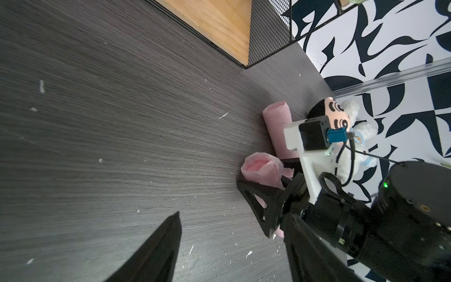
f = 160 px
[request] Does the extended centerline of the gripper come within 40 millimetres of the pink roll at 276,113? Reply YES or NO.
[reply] NO
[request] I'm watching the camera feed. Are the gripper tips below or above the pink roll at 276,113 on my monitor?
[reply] below
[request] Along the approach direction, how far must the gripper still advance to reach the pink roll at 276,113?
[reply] around 0.217 metres
